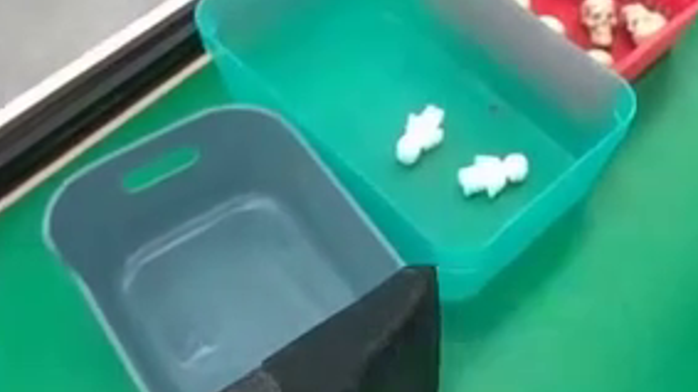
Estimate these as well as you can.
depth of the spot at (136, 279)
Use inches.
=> 15.2
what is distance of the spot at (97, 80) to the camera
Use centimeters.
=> 43.3
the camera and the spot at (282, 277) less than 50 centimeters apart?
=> yes
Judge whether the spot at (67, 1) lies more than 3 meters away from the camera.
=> no
